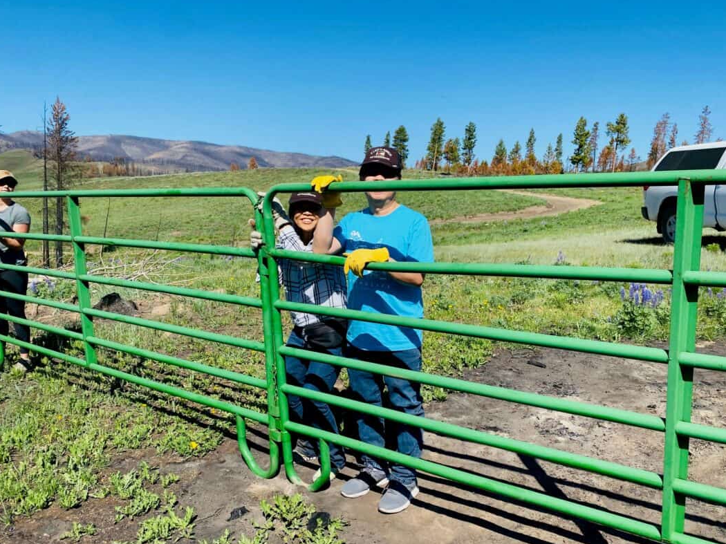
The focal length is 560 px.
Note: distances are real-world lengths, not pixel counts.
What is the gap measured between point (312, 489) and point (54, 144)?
2301 centimetres

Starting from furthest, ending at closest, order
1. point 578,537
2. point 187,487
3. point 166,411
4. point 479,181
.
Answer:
point 166,411, point 187,487, point 578,537, point 479,181

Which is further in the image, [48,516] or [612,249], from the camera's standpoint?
[612,249]

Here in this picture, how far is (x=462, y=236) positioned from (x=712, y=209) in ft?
39.8

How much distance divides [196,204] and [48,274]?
48555mm

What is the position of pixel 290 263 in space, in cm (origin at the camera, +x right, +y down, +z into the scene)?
(-42, -5, 324)

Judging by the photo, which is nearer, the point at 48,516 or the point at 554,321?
the point at 48,516

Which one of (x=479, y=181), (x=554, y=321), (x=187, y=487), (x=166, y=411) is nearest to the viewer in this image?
(x=479, y=181)

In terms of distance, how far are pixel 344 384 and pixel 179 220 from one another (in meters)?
36.4

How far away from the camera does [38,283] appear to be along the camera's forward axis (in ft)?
31.6

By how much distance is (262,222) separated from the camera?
2980 mm

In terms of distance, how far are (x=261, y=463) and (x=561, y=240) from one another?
516 inches

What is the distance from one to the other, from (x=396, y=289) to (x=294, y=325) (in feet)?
2.52

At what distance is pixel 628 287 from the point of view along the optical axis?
7.35m

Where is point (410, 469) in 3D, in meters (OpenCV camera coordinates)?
(0.25, 1.05, 2.98)

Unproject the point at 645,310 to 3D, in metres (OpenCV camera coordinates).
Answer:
(3.07, 0.41, 6.15)

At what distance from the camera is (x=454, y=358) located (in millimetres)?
5363

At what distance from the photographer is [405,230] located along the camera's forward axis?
9.34ft

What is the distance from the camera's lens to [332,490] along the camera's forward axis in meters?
3.19

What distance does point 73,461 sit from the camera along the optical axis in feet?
11.4

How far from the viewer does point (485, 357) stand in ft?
17.9

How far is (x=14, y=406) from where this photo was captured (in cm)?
435

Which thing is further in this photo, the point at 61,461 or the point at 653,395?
the point at 653,395
